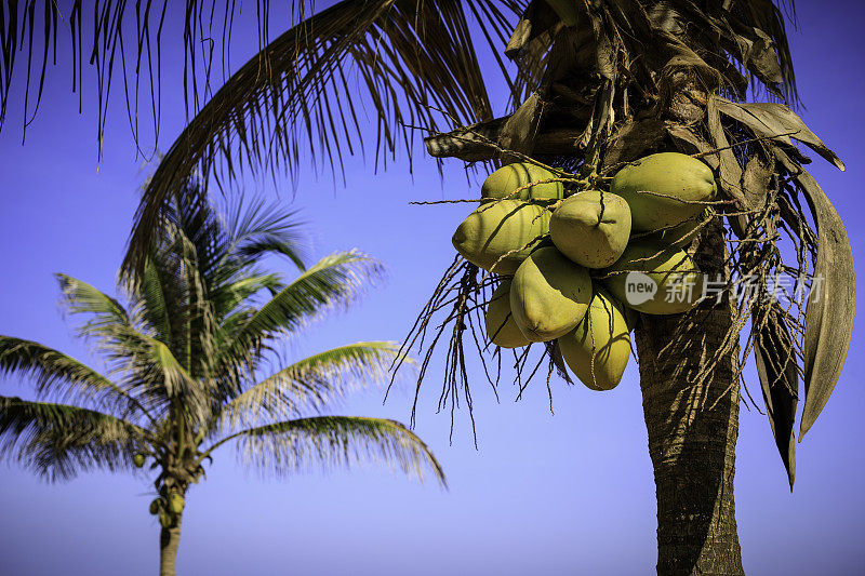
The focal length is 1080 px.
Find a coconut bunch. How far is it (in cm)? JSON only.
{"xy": [587, 256], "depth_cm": 226.9}
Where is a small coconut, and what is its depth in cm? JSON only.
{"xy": [664, 189], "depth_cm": 227.7}
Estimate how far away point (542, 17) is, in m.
2.878
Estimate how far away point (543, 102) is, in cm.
270.7
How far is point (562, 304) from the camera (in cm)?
226.3
